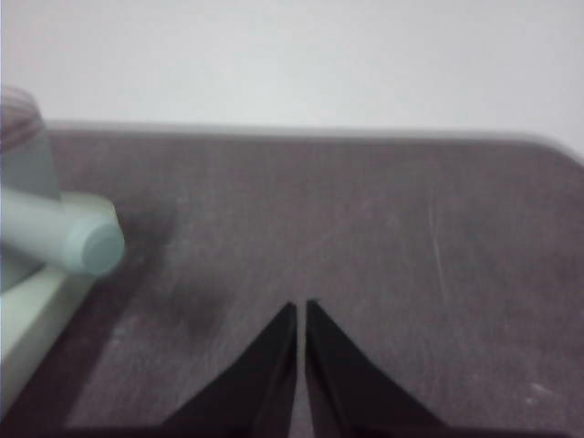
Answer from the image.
I'd like the distance from the camera to point (x=142, y=99).
(1) 0.682 m
(2) 1.468 m
1
I'd like the distance from the camera to point (x=510, y=85).
(1) 0.643 m
(2) 0.390 m
1
I'd like the distance from the camera to point (x=459, y=415).
(1) 0.241 m
(2) 0.487 m
(3) 0.343 m
(4) 0.169 m
1
I'd like the distance from the camera to point (x=23, y=67).
(1) 2.282 m
(2) 1.232 m
(3) 0.665 m
(4) 4.227 m
3
I'd like the distance from the camera to point (x=354, y=67).
(1) 0.641 m
(2) 0.296 m
1
I'd like the distance from the camera to point (x=297, y=399).
(1) 0.390 m
(2) 0.246 m
2
Checking: how far is point (x=492, y=340) from my camera right now?
(1) 0.851 m
(2) 0.499 m
(3) 0.293 m
(4) 1.451 m
3
